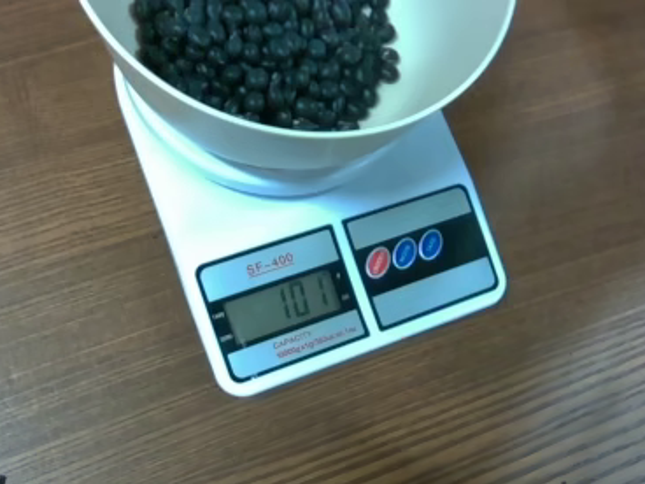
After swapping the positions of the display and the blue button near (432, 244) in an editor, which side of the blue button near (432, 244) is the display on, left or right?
Right.
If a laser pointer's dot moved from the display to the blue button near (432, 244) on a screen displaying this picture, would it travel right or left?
Right.
